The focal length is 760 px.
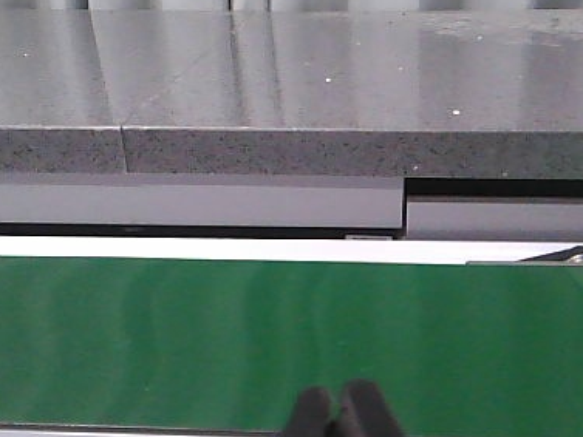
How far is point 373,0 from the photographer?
115.3 cm

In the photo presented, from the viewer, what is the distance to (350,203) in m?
0.610

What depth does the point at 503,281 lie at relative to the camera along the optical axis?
40.0 centimetres

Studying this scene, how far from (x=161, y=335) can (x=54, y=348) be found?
0.048 metres

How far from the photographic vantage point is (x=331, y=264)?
42.5cm

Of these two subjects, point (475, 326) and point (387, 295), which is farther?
point (387, 295)

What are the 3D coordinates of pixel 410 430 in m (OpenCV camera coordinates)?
(0.046, 0.083, 0.294)

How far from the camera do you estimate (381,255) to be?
0.593 m

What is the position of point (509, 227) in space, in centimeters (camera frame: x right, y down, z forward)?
(17.6, 0.7, 60.7)

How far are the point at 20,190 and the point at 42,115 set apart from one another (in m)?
0.064

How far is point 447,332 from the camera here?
1.170ft

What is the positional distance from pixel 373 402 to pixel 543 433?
21.0 cm

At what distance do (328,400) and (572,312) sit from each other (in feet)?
0.970

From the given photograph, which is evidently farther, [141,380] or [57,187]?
[57,187]

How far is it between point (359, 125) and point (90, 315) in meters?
0.279

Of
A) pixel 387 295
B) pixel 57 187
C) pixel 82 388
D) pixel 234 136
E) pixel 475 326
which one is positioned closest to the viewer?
pixel 82 388

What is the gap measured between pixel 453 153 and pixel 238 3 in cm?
67.3

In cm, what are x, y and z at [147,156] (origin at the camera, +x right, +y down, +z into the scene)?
(-11.1, -4.8, 59.9)

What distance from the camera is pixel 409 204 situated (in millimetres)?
609

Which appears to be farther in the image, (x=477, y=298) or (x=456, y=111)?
(x=456, y=111)

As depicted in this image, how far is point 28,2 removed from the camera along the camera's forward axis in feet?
4.019

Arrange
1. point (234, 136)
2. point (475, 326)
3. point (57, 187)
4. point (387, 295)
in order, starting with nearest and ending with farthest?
point (475, 326)
point (387, 295)
point (234, 136)
point (57, 187)

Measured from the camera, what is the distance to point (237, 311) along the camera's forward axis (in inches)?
15.05
